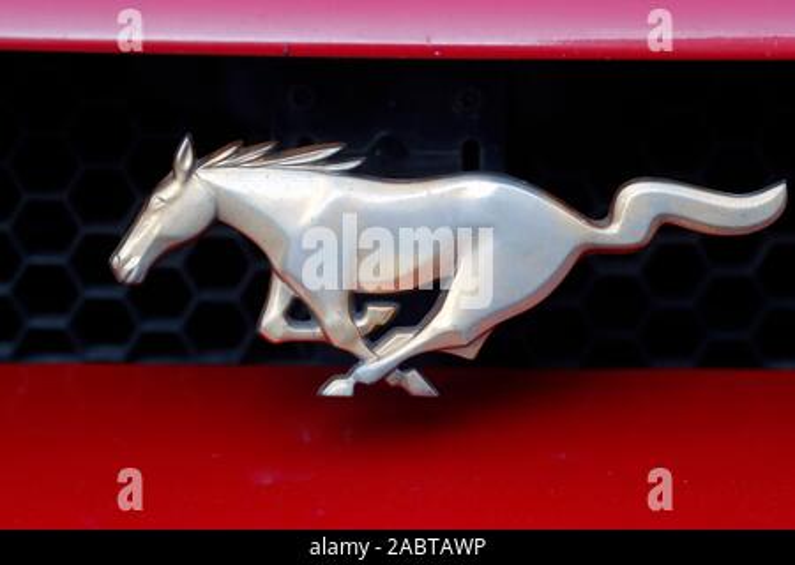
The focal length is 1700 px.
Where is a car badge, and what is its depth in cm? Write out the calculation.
Pixel: (407, 242)
Opposite edges: (126, 242), (772, 221)
Apparent size = sqrt((772 - 126)**2 + (242 - 221)**2) = 646 px
Actual size ~ 20.5 cm
Depth = focal length * actual size / apparent size = 1700 * 20.5 / 646 = 53.9 cm
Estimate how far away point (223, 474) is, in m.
0.548
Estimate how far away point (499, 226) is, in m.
0.535
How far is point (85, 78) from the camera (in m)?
0.634
